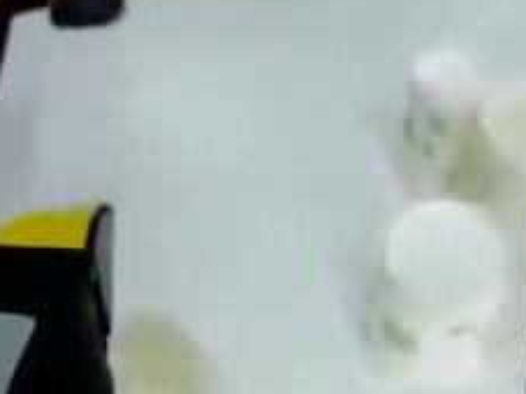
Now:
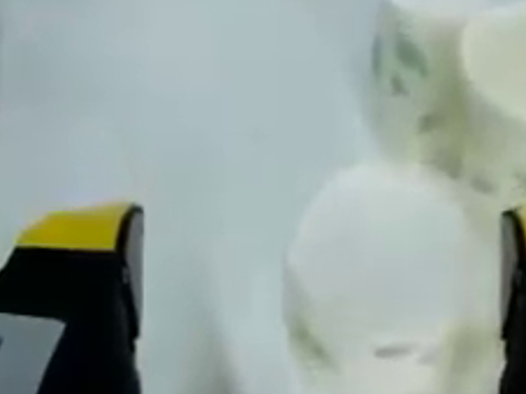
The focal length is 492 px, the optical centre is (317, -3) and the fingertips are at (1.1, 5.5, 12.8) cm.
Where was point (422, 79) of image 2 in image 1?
[446, 142]
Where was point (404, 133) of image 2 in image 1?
[430, 186]
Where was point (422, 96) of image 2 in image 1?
[446, 155]
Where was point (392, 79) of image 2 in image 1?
[424, 145]
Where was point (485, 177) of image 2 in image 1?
[502, 216]
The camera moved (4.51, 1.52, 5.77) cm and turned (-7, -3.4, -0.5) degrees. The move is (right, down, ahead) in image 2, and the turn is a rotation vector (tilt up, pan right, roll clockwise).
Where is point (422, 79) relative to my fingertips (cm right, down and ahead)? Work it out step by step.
In image 1: (446, 142)
Lens distortion: too large to triangulate
Depth by eye ≈ 21.3 cm
Right of the camera ≈ 4.7 cm
Down from the camera ≈ 3.6 cm
Offset = (right, down, depth) - fingertips = (4.7, 3.6, 21.3) - (1.1, 5.5, 12.8) = (3.6, -1.9, 8.5) cm
Between the fingers? no
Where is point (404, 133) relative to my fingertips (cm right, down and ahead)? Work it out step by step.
In image 1: (430, 186)
Lens distortion: too large to triangulate
Depth by eye ≈ 23.6 cm
Right of the camera ≈ 4.3 cm
Down from the camera ≈ 6.7 cm
Offset = (right, down, depth) - fingertips = (4.3, 6.7, 23.6) - (1.1, 5.5, 12.8) = (3.2, 1.2, 10.8) cm
Between the fingers? no
